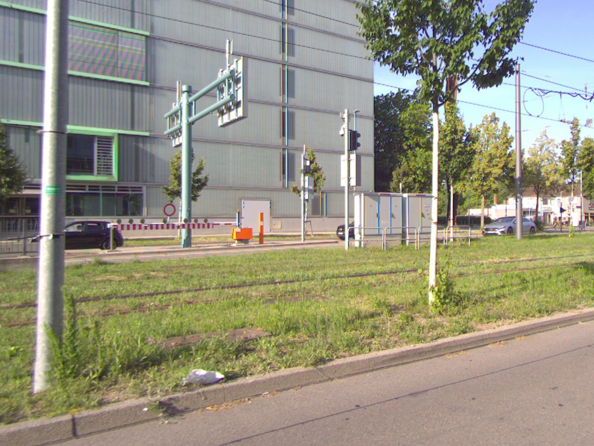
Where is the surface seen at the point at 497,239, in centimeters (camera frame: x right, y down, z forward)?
(1029, 82, 2327)

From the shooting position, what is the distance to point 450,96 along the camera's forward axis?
6.34 meters

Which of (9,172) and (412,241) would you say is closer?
(412,241)

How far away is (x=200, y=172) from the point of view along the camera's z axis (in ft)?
124

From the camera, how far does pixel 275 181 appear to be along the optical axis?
41.1 m

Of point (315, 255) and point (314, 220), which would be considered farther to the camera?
point (314, 220)

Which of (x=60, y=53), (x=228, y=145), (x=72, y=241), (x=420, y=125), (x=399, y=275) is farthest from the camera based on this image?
(x=420, y=125)

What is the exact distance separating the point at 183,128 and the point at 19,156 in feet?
50.1

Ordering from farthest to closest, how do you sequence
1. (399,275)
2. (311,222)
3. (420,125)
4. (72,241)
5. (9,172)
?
1. (420,125)
2. (311,222)
3. (9,172)
4. (72,241)
5. (399,275)

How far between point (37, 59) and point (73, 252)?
681 inches

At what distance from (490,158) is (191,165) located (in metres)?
31.1

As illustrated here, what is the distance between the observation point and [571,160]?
26010 millimetres

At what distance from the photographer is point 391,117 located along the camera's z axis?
5019 cm

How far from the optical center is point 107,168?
33921mm

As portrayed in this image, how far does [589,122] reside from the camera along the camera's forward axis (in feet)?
69.5

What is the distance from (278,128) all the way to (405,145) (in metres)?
17.1

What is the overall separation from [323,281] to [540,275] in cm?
476

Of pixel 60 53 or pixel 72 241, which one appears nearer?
pixel 60 53

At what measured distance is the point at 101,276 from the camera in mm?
10419

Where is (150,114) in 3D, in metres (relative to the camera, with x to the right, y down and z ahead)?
(-10.90, -7.83, 35.64)

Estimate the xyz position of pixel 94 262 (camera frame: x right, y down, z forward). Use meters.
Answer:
(-5.48, 1.02, 13.18)

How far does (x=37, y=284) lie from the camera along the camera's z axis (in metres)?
9.29

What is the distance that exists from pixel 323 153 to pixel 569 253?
29.0 metres
